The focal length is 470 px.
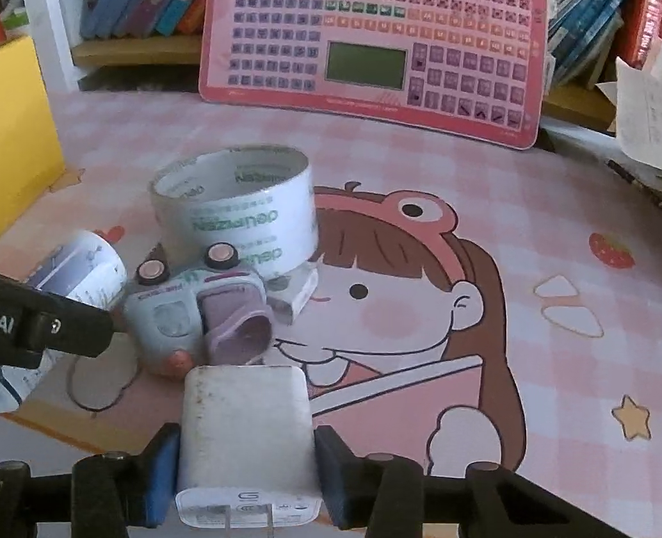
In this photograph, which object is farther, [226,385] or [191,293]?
[191,293]

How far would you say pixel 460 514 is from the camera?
3.26 inches

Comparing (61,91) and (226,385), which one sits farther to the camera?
(61,91)

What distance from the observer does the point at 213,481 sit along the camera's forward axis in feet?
0.371

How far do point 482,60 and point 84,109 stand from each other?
0.398m

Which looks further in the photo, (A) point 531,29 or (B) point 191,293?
(A) point 531,29

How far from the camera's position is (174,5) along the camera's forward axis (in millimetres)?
492

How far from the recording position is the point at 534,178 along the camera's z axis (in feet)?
1.193

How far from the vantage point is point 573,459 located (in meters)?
0.179

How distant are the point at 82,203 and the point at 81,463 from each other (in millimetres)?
269

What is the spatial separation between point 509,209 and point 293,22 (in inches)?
10.04

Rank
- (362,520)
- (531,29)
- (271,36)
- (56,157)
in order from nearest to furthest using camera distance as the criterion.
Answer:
(362,520), (56,157), (531,29), (271,36)

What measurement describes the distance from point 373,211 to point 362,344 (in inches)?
4.39

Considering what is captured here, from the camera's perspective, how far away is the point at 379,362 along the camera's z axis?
214 millimetres

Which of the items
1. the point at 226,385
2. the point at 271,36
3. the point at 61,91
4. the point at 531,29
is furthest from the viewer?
the point at 61,91

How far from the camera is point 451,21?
379mm

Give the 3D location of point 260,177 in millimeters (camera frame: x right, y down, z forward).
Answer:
(-40, -53, 274)

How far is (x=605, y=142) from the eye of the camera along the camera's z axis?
0.425 meters

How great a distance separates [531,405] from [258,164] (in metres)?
0.193

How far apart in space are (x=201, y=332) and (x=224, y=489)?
0.080 metres

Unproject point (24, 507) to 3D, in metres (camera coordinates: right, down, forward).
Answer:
(-0.052, 0.041, 0.063)

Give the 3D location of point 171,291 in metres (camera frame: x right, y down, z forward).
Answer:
(-0.063, 0.008, 0.183)

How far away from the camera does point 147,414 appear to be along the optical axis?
183mm
